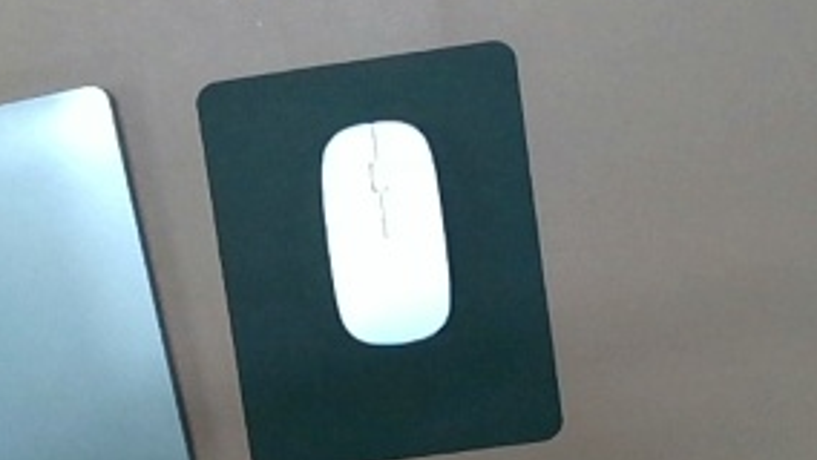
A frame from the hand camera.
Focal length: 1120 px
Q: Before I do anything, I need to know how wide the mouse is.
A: About 5.9cm
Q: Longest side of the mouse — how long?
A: About 11.5cm
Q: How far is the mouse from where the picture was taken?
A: About 56.9cm
